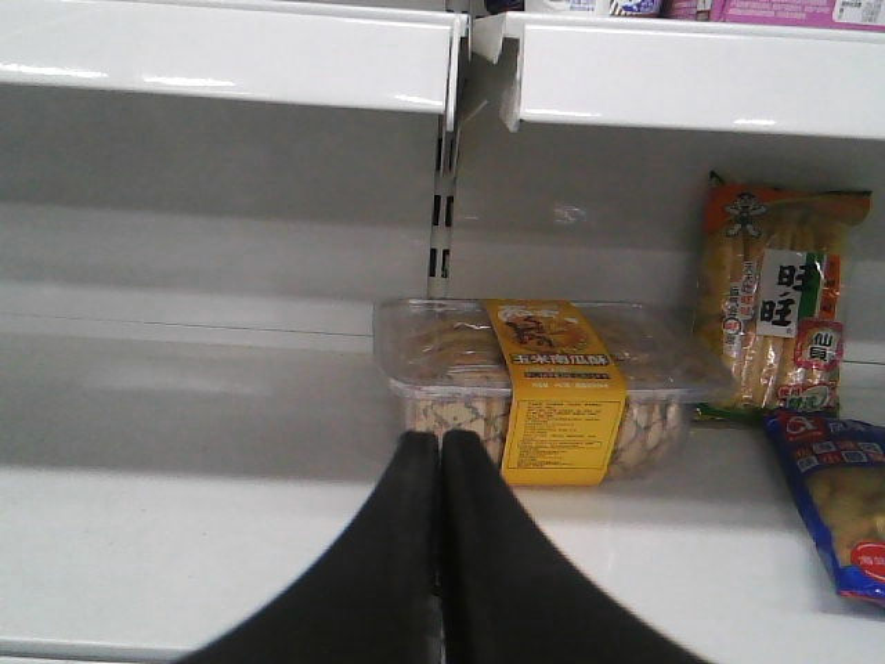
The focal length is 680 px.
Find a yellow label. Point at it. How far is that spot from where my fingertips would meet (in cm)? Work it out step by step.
Where the fingertips would meet: at (443, 480), depth ≈ 12.0 cm
Yellow label: at (570, 388), depth ≈ 42.5 cm
Ahead = object depth − fingertip depth = 42.5 − 12.0 = 30.5 cm
Right of the fingertips ≈ 7.9 cm
Down from the fingertips ≈ 1.9 cm
Total distance = √(ahead² + right² + down²) = √(30.5² + 7.9² + 1.9²) = 31.6 cm
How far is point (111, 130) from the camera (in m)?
0.575
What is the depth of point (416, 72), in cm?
22.4
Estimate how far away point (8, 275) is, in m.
0.630
